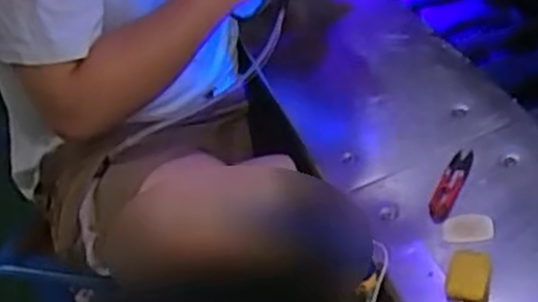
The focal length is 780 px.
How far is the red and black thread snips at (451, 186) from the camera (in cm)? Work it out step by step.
Edges: (471, 149), (435, 223)
True size ≈ 8.4 cm
Apparent size = √((471 − 435)² + (223 − 149)²) = 82 px
Distance = focal length × true size / apparent size = 780 × 8.4 / 82 = 79.9 cm
